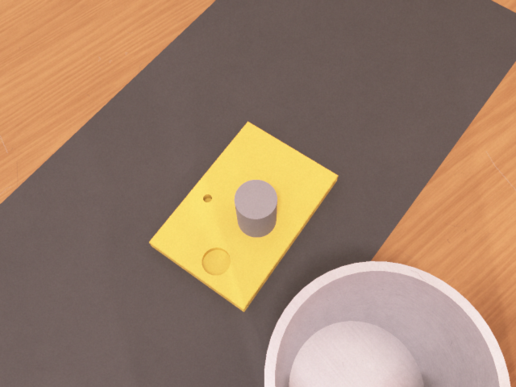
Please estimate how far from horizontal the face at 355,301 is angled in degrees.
82°
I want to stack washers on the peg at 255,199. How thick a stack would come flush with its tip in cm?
3.2 centimeters
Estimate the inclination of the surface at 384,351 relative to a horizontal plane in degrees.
0°
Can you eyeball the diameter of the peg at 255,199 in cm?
2.4 centimeters
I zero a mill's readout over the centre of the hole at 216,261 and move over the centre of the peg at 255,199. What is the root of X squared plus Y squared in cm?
3.7 centimeters
